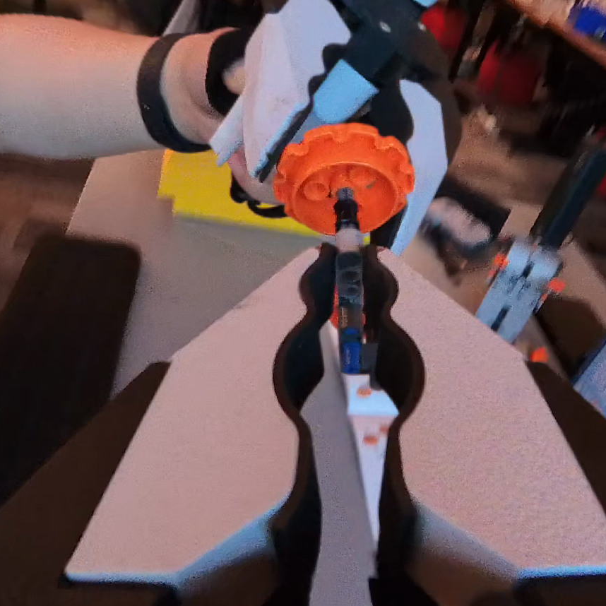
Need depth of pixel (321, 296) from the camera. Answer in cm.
12.1 cm
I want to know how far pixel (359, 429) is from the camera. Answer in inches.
20.5 in
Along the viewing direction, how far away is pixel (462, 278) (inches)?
30.0 in
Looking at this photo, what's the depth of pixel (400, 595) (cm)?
41.7 cm
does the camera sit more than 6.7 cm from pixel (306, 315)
Yep
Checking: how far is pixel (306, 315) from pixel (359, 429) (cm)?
43.2 cm
